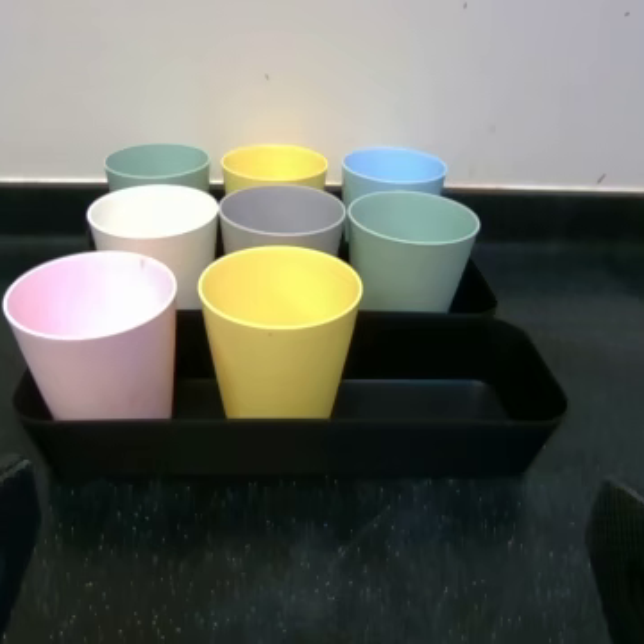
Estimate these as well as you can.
What would you say the width of the pink cup at 90,305 is?
6.8 cm
dist the black tray at 451,399 to the teal cup at 412,226?
12.4 cm
